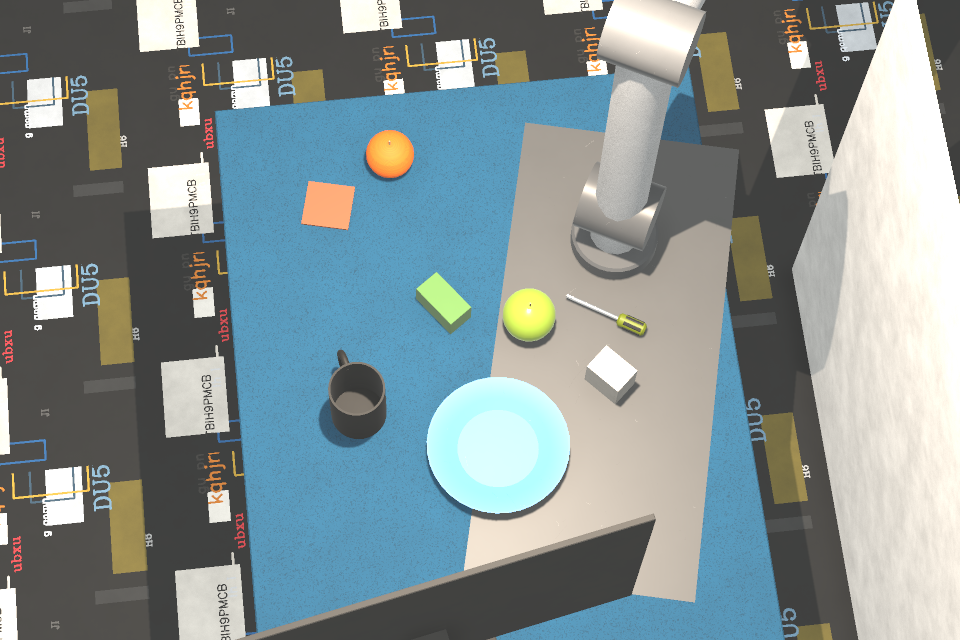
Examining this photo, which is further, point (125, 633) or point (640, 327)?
point (125, 633)

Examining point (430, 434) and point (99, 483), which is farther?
point (99, 483)

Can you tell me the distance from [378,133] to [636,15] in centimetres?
71.3

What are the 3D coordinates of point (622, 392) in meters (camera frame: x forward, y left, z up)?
(3.167, -0.201, -0.102)

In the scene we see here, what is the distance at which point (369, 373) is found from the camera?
311.5 centimetres

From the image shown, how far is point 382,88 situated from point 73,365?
0.801 meters

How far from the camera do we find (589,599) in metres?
2.878

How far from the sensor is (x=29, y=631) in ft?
12.952

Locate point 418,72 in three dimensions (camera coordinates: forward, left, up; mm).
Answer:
(4366, 119, 480)

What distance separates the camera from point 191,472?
4060 mm

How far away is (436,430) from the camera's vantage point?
3.146 meters

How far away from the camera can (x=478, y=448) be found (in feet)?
10.340

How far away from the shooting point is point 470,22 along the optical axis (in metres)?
4.409

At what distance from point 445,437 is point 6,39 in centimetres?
166.4

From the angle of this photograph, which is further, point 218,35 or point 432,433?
point 218,35

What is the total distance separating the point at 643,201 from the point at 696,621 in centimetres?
57.9

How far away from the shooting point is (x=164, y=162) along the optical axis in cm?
428.5

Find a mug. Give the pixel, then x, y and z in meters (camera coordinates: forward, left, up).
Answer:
(357, 398), at (3.176, 0.173, -0.111)

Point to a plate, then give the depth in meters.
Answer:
(498, 445), 3.154 meters
